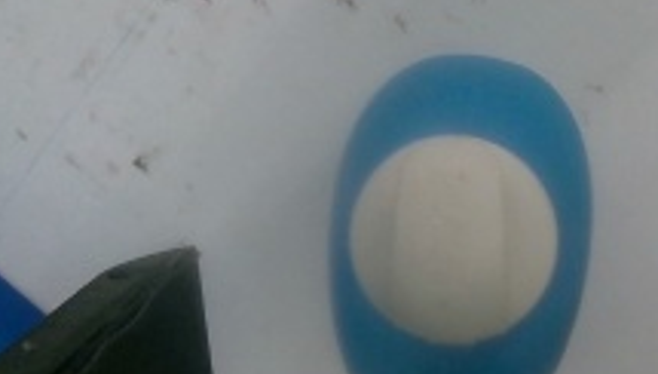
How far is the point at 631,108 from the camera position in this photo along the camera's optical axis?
270 mm

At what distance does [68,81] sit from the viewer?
32.5cm

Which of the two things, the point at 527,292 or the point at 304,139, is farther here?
the point at 304,139

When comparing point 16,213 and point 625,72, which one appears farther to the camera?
point 16,213

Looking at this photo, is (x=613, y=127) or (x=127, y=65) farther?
(x=127, y=65)

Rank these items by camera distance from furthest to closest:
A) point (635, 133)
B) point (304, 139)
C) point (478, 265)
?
1. point (304, 139)
2. point (635, 133)
3. point (478, 265)

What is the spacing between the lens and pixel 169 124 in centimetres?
31.5

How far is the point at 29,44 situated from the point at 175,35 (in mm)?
69

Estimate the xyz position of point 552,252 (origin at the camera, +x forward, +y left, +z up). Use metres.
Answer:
(0.100, -0.035, -0.010)

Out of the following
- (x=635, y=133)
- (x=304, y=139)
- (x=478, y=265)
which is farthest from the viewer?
(x=304, y=139)

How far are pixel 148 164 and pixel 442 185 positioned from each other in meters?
0.242

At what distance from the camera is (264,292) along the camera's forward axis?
307mm

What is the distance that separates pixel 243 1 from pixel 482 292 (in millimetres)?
238

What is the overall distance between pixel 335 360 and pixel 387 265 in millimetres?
211

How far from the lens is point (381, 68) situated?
0.963 feet

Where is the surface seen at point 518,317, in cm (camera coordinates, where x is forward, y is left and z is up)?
(10.2, -3.0, -2.1)

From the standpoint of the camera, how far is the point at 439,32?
0.287 m

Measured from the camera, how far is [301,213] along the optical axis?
11.90 inches

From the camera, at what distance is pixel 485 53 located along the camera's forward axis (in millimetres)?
283

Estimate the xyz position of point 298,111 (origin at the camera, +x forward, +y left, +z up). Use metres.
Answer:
(0.302, 0.012, 0.033)

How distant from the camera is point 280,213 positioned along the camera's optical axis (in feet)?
0.999

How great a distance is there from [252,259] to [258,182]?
0.035 meters
